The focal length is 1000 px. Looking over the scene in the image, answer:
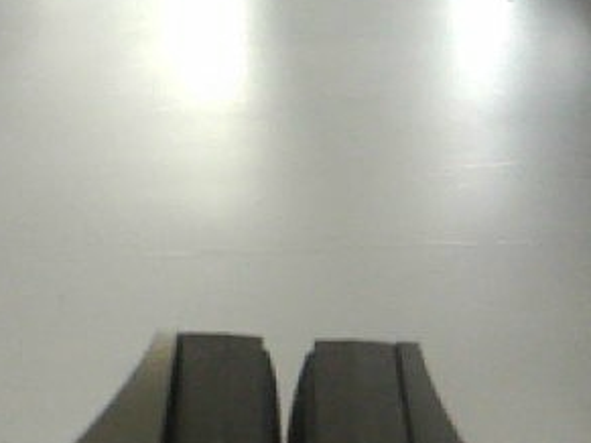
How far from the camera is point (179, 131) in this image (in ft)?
7.207

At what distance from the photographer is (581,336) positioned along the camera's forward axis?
1.629m

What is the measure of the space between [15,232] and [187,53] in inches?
33.08

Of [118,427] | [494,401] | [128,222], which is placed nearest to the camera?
[118,427]

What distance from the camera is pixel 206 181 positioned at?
2014mm

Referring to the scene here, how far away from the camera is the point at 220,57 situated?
250.6cm

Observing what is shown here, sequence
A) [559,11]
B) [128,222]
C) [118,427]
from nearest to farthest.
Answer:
[118,427]
[128,222]
[559,11]

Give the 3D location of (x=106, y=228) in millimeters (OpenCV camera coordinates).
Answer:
(-355, 13, 1879)

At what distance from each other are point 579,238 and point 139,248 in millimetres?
800

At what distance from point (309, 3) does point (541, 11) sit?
63.0 cm

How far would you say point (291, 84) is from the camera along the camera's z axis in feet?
7.809

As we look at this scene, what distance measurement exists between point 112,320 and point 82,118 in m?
0.731

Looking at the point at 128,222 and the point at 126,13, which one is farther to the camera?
the point at 126,13

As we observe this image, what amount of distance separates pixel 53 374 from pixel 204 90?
99.3 centimetres

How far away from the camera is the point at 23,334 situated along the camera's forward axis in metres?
1.627

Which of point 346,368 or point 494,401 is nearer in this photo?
point 346,368

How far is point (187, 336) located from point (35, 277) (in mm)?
1699

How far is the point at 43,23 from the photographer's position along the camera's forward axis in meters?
2.710

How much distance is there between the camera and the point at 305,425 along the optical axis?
0.100m

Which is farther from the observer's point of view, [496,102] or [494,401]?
[496,102]

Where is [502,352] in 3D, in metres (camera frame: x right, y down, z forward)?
(0.324, 0.205, 1.598)

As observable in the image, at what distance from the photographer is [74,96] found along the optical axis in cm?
233.4

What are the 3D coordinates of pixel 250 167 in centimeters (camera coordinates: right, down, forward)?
(-9.2, -11.1, 206.0)
